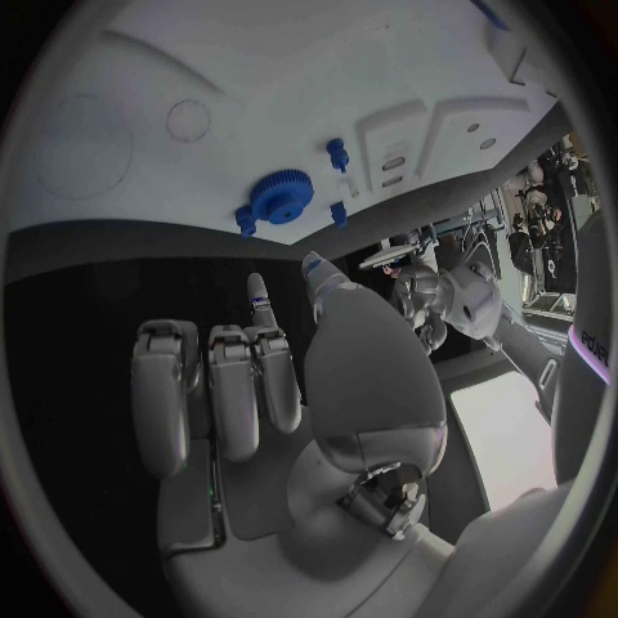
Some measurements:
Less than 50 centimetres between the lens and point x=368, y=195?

Yes

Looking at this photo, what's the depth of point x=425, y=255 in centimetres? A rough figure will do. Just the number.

126

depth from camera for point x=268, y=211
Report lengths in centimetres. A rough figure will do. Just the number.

14

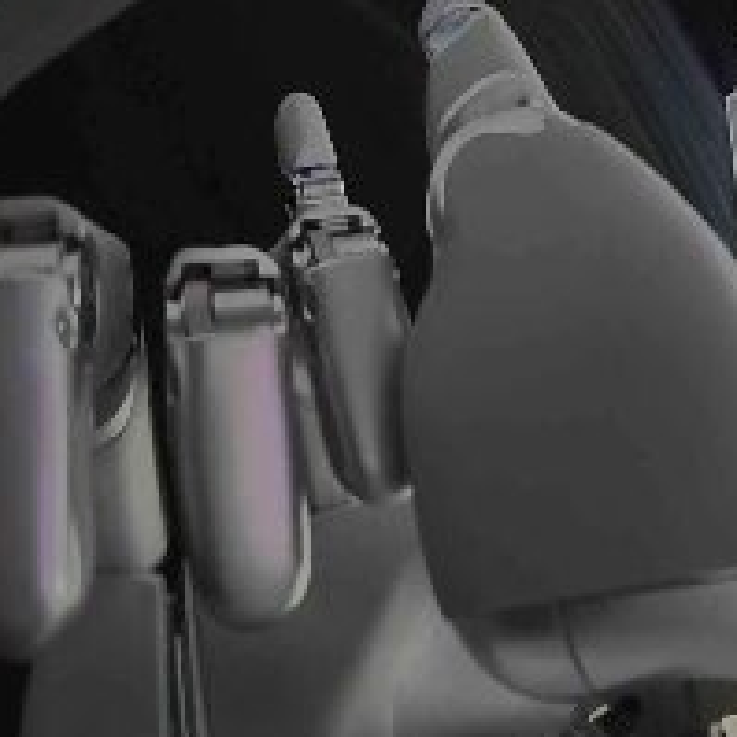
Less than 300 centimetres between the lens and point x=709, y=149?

Yes

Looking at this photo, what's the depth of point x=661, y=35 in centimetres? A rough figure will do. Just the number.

182

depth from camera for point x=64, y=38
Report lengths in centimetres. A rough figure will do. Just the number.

24

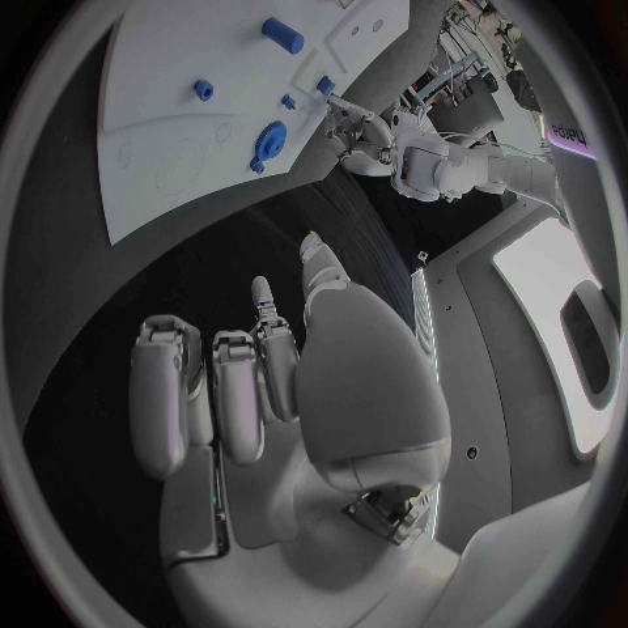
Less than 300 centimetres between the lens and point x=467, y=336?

Yes

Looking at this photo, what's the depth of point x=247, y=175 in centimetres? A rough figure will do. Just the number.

27

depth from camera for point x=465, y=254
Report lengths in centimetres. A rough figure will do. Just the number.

192

